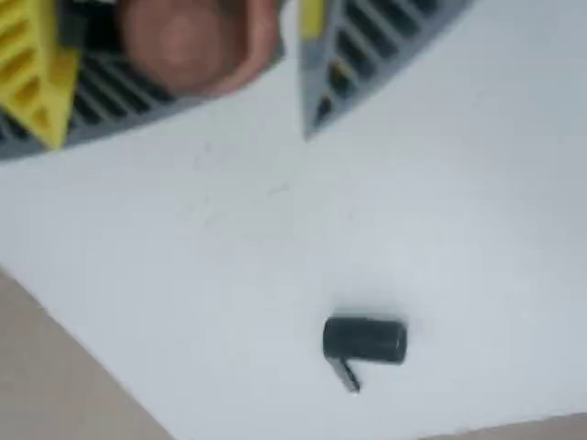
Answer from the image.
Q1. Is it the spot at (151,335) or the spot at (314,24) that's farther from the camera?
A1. The spot at (151,335).

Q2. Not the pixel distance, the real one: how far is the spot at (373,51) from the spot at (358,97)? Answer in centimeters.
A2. 1.1 cm.

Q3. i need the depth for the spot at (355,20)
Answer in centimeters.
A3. 8.5 cm.

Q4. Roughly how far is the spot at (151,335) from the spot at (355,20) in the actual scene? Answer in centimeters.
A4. 20.9 cm.

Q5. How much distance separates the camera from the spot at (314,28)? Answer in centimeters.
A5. 8.7 cm.

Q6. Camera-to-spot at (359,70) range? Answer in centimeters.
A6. 9.1 cm.

